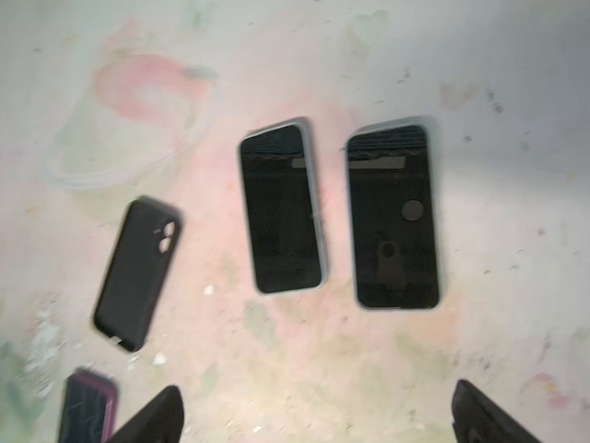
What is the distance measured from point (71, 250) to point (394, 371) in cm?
39.5

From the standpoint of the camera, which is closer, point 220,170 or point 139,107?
point 220,170

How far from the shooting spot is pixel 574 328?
0.19 m

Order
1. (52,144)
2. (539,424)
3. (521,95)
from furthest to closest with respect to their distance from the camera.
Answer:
1. (52,144)
2. (521,95)
3. (539,424)

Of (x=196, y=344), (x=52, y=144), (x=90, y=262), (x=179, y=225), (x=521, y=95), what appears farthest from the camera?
(x=52, y=144)

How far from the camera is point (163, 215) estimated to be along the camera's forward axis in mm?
315

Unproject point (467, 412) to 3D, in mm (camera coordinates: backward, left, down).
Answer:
(-77, -52, 54)

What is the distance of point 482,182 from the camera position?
0.741 feet

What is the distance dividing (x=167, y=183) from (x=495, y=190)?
329 millimetres

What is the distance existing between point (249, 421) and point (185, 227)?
198 millimetres

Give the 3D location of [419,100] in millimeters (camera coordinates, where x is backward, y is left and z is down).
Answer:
(-250, -114, -102)

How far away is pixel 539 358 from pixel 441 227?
121 mm

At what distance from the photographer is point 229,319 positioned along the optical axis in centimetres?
28.2

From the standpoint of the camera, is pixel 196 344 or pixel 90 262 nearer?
pixel 196 344

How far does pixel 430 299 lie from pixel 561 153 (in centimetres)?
15.2

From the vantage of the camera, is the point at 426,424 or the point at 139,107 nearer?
the point at 426,424

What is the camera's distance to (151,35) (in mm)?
352

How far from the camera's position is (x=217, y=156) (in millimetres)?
308

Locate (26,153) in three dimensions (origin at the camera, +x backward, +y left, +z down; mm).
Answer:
(-398, 357, -84)

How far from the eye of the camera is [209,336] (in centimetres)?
28.7

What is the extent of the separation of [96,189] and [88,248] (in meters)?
0.07

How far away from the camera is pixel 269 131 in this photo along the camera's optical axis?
0.28 meters

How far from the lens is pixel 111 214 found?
34.4 cm
